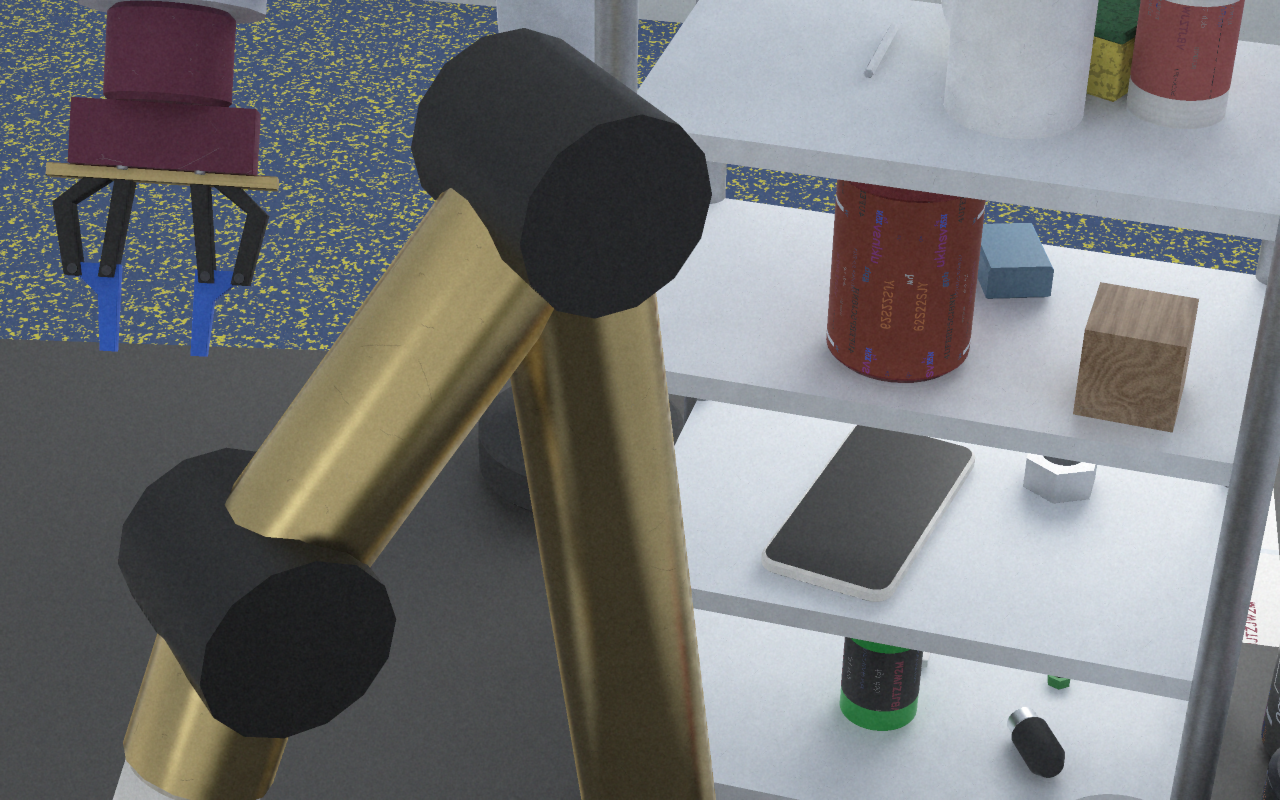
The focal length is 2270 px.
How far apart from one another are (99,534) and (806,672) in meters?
0.49

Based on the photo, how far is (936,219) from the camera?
3.593 feet

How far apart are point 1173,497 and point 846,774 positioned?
0.25 m

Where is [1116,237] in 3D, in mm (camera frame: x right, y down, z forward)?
(771, -263, 3669)

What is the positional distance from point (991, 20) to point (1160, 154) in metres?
0.10

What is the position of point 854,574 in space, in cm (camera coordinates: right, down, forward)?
(11.6, 9.4, 122.4)

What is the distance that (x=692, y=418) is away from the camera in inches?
53.79

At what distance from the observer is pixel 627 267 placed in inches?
28.98

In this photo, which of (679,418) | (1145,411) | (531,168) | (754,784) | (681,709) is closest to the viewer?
(531,168)

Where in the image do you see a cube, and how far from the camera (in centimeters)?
[1135,356], 109.9 centimeters

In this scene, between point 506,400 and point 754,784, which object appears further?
point 506,400

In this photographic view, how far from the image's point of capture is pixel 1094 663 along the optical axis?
1177 mm

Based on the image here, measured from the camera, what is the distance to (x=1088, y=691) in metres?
1.37

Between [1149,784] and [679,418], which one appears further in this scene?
[679,418]

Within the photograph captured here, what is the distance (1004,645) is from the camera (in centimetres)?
118.8

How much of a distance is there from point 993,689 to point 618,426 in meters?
0.65

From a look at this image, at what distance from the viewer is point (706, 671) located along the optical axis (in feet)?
4.52

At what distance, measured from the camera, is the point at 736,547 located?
1257 mm
